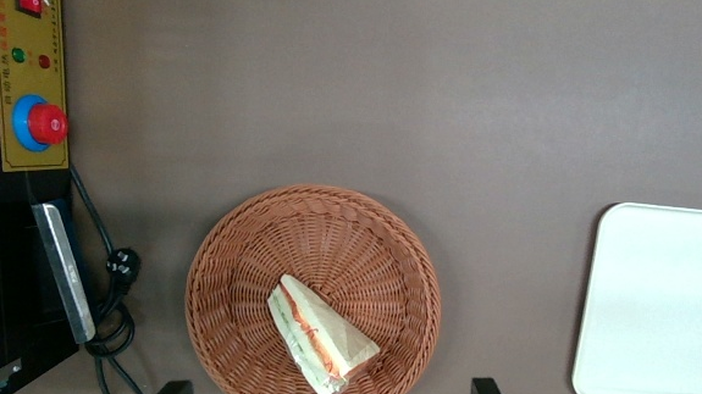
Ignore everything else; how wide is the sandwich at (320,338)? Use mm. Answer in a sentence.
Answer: A grasp on the sandwich at (320,338) requires a jaw opening of about 67 mm.
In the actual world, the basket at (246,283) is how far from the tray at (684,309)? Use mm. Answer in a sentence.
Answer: The Euclidean distance from the basket at (246,283) to the tray at (684,309) measures 553 mm.
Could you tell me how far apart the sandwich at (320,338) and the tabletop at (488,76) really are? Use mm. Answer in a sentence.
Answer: A straight line from the sandwich at (320,338) to the tabletop at (488,76) would be 354 mm long.
